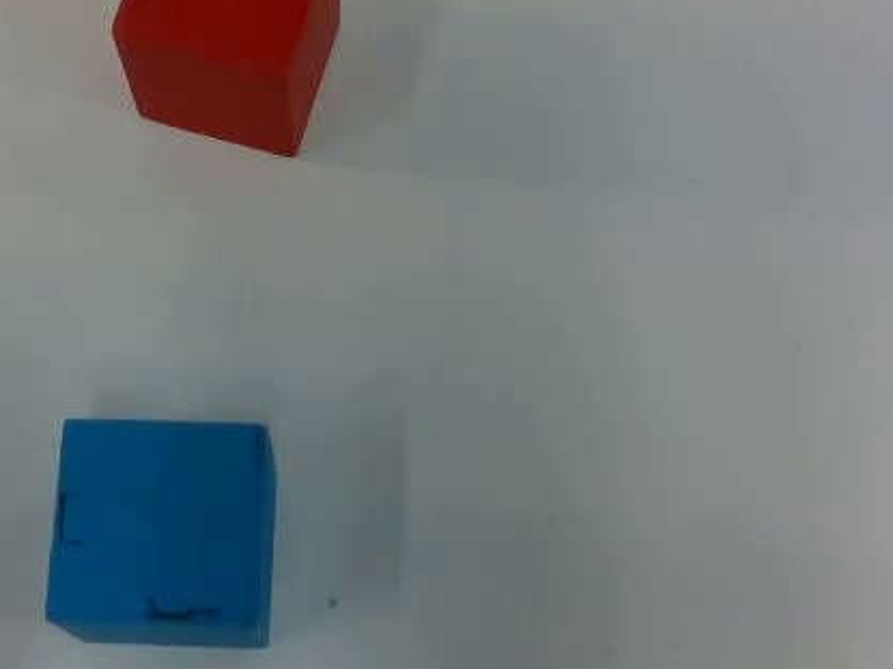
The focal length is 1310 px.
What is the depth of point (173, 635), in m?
0.323
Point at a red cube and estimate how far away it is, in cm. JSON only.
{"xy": [231, 16], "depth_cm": 34.5}
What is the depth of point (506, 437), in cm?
36.1
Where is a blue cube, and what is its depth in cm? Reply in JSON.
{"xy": [162, 530], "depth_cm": 30.5}
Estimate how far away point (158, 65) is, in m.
0.356
